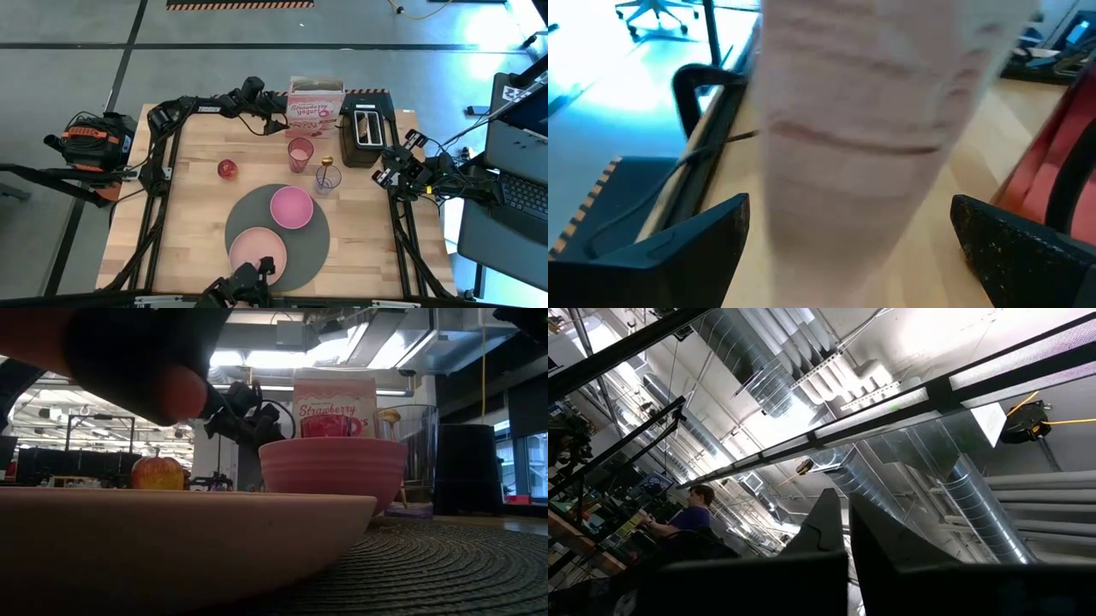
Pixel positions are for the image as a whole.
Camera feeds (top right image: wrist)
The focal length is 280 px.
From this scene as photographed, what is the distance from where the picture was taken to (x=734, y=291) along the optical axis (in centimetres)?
18.5

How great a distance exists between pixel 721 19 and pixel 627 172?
1.89 metres

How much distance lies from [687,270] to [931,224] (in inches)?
8.80

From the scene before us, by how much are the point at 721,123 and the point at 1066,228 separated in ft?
0.92

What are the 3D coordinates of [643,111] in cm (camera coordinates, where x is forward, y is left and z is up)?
(160.7, 105.4, 26.6)

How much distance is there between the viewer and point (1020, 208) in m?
0.17

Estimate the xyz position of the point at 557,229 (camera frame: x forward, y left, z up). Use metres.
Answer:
(1.049, 1.018, -0.277)

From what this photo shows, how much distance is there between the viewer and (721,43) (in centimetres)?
221.8

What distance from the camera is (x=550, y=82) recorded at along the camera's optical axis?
5.543 feet

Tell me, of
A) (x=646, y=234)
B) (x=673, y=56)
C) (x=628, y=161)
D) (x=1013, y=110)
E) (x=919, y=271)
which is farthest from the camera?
(x=673, y=56)

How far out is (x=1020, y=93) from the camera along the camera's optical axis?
0.46 m

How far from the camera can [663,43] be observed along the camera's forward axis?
7.349 ft

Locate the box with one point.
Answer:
(874, 128)

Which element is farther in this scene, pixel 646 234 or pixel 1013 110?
pixel 1013 110

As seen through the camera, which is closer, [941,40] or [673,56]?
[941,40]

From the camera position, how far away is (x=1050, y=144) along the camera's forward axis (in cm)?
15.0

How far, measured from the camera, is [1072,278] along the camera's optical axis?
2.37 inches

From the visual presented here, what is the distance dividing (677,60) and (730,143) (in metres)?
2.17
